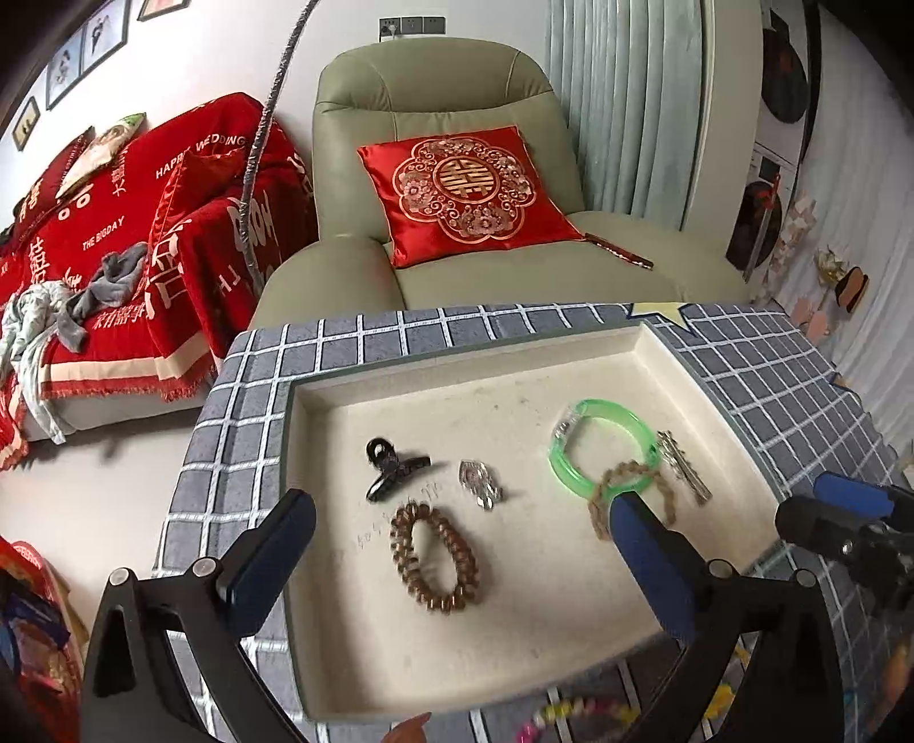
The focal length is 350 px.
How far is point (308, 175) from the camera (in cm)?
102.6
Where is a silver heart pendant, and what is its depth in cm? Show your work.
Position in the image: (480, 486)
Edge pixels: (461, 460), (497, 503)
Size in the image = √((497 - 461)² + (503 - 460)²) = 56 px
Physical size ≈ 3.4 cm
Depth = focal length × physical size / size in the image = 350 × 3.4 / 56 = 21.2 cm
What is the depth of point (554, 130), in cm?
81.6
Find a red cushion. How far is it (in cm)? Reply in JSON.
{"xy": [462, 189], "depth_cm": 65.5}
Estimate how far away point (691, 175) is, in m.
0.70
